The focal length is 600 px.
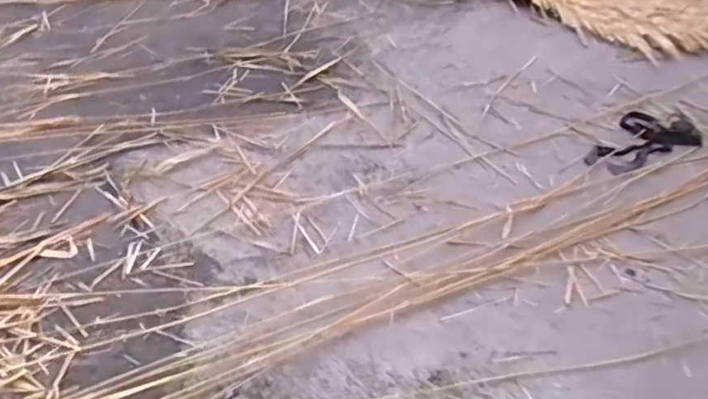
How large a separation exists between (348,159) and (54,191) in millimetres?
722

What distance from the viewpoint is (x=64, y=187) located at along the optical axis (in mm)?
1414

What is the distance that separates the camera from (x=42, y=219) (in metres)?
1.34

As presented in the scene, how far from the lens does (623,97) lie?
1722 millimetres

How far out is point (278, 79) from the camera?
5.875ft

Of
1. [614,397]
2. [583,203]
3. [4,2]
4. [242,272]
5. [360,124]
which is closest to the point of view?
[614,397]

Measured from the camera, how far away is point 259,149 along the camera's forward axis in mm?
1583

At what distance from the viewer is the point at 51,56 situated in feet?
5.95

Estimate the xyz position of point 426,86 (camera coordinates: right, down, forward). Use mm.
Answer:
(206, -323, 1722)

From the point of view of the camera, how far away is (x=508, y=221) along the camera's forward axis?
138.1cm

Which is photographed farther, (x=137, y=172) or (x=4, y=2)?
(x=4, y=2)

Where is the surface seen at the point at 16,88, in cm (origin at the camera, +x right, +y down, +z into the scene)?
(-96.7, -31.7, 169.2)

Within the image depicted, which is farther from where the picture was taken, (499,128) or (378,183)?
(499,128)

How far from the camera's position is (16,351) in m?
1.07

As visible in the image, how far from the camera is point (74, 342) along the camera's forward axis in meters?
1.09

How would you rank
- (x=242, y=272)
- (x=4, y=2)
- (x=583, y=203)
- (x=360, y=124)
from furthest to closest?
(x=4, y=2) > (x=360, y=124) > (x=583, y=203) > (x=242, y=272)

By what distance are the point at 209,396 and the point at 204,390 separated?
0.048 ft

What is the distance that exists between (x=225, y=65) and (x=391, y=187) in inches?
27.90

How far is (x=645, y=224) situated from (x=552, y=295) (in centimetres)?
33.5

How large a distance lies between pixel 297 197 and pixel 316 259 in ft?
0.72

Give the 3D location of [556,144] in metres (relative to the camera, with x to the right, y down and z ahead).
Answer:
(0.538, -0.145, 1.601)

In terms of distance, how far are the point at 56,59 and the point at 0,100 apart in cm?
23.9

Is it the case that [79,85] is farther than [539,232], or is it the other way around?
[79,85]
